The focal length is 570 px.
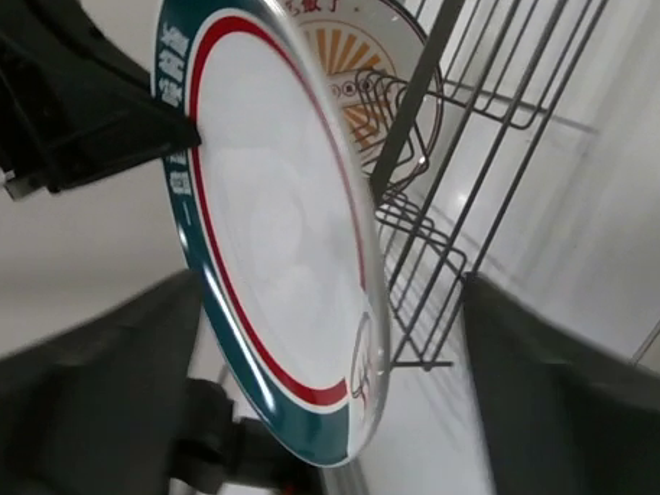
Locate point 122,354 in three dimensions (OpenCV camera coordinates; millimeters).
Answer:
(-34, 17, 95)

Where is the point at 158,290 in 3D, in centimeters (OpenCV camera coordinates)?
(-3.7, 0.9, 12.5)

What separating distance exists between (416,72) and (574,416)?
0.218 meters

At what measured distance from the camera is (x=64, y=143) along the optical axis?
273 millimetres

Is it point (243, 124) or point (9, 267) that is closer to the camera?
point (243, 124)

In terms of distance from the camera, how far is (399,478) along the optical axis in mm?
400

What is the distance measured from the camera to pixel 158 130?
0.252 meters

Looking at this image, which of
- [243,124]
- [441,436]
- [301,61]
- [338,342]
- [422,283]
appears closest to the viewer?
[301,61]

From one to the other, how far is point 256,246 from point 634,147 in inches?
7.47

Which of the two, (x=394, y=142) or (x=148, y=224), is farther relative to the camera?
(x=148, y=224)

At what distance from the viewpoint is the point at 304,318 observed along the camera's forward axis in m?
0.214

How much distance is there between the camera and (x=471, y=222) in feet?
1.302

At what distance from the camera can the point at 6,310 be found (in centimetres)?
77.5

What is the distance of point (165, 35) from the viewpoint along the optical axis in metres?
0.220

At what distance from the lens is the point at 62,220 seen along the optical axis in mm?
743

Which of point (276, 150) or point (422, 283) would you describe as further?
point (422, 283)

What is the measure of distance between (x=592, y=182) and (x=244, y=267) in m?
0.186

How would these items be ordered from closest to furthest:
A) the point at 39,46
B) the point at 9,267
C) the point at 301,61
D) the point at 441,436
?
the point at 301,61, the point at 39,46, the point at 441,436, the point at 9,267

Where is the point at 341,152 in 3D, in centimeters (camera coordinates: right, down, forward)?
(0.3, -2.3, 13.5)

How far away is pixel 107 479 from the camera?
0.299 feet

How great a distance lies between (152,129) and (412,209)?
0.909 ft

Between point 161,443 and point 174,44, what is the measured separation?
16.2 cm

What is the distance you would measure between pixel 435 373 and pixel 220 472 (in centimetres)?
24.0
